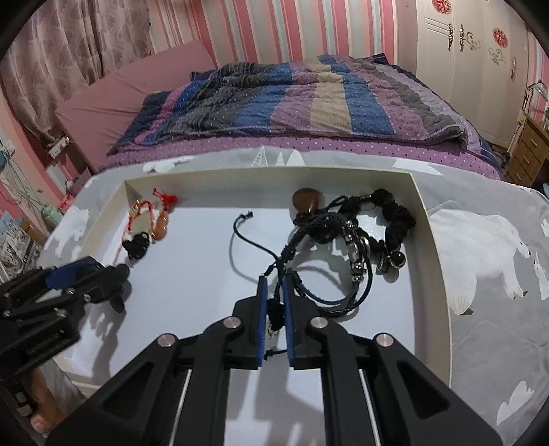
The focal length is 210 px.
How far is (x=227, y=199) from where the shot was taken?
0.21m

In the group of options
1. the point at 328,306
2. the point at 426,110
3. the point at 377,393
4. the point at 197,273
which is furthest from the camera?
the point at 426,110

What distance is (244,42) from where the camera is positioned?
1821 millimetres

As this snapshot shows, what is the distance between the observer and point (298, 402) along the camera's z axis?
0.10 meters

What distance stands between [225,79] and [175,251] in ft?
5.00

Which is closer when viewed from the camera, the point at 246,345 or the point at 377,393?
the point at 377,393

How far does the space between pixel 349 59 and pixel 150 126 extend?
6.186 feet

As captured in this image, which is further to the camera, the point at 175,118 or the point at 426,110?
the point at 175,118

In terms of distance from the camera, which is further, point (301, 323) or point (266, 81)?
point (266, 81)

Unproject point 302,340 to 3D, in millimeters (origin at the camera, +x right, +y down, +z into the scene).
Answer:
(10, 41, 67)

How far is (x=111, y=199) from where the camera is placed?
208mm

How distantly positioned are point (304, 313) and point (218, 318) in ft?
0.29

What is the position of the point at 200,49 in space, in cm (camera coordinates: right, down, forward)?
(-86.8, -206.0, 180.4)

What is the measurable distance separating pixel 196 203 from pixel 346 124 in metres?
0.70

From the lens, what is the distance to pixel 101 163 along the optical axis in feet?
3.29

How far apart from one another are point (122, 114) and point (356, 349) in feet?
5.69

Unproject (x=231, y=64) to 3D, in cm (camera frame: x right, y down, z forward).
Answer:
(-32.8, -120.4, 128.0)

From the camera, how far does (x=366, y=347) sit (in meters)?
0.06

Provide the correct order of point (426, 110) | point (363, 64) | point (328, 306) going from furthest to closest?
point (363, 64), point (426, 110), point (328, 306)

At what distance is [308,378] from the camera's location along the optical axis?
111mm

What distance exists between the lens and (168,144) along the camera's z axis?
0.93m

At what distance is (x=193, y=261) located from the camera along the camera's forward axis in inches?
6.97

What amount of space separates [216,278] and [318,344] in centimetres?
11.7
